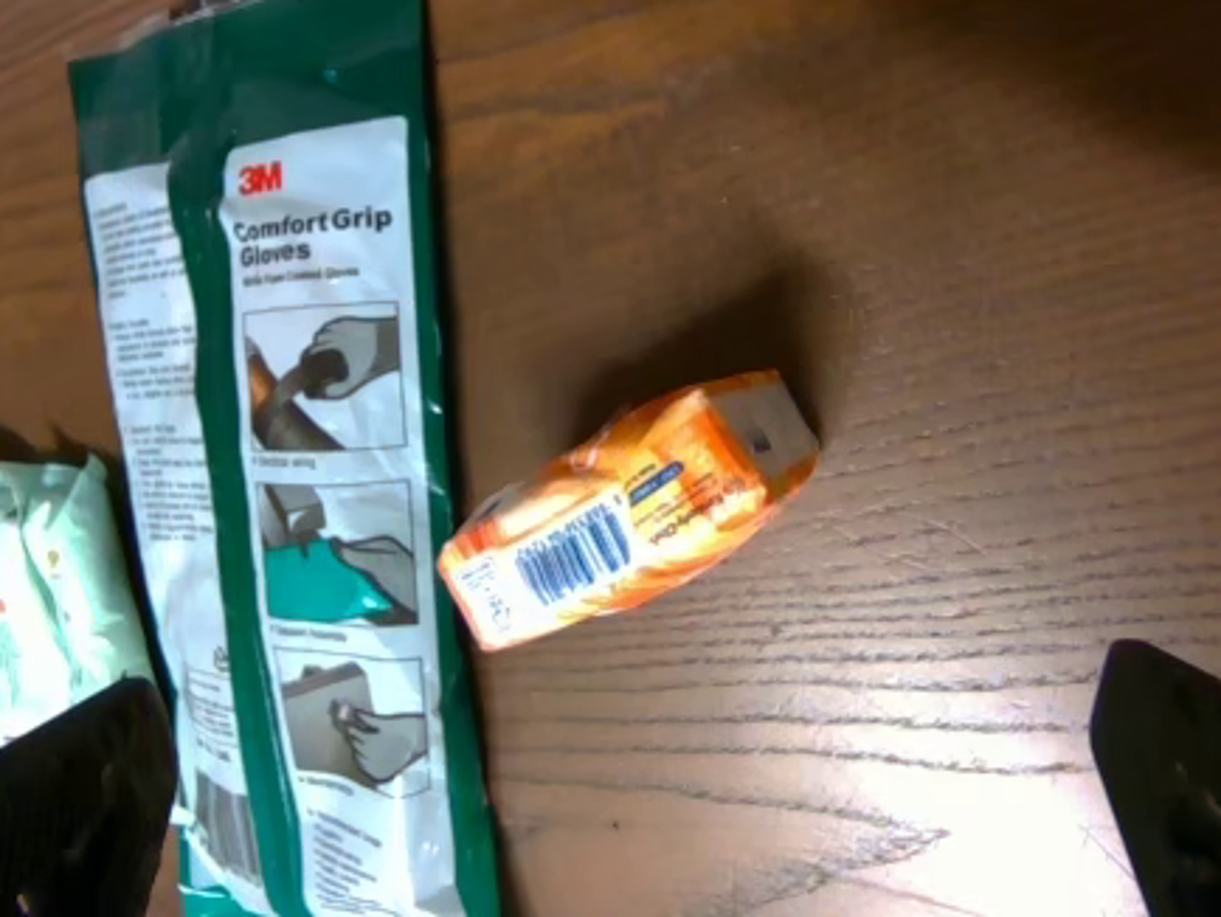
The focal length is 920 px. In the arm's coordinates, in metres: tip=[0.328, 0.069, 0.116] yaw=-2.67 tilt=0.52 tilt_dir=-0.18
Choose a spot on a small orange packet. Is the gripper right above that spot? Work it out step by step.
Small orange packet: pixel (640, 507)
Going straight down, the gripper lands at: (841, 498)
Error right in the picture ≈ -0.028 m
Error up in the picture ≈ 0.006 m
Picture right, in the arm's axes = (cos(yaw), sin(yaw)) = (cos(-2.67), sin(-2.67)) = (-0.891, -0.454)
Picture up, in the arm's axes = (-sin(yaw), cos(yaw)) = (0.454, -0.891)
Move = error right × picture right + error up × picture up = -0.028 × (-0.891, -0.454) + 0.006 × (0.454, -0.891) = (0.028, 0.007) m
Goal = tip + move = (0.328, 0.069) + (0.028, 0.007) = (0.356, 0.076) m
Distance to move = √(0.028² + 0.007²) = 0.029 m
Lined up (within 0.02 m)? 0.029 ≥ 0.02, so no
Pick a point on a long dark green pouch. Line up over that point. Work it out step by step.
Long dark green pouch: pixel (254, 102)
Going straight down, the gripper lands at: (841, 498)
Error right in the picture ≈ -0.162 m
Error up in the picture ≈ 0.098 m
Picture right, in the arm's axes = (cos(yaw), sin(yaw)) = (cos(-2.67), sin(-2.67)) = (-0.891, -0.454)
Picture up, in the arm's axes = (-sin(yaw), cos(yaw)) = (0.454, -0.891)
Move = error right × picture right + error up × picture up = -0.162 × (-0.891, -0.454) + 0.098 × (0.454, -0.891) = (0.189, -0.014) m
Goal = tip + move = (0.328, 0.069) + (0.189, -0.014) = (0.517, 0.055) m
Distance to move = √(0.189² + (-0.014)²) = 0.190 m
Lined up to begin with (within 0.02 m)? 0.190 ≥ 0.02, so no
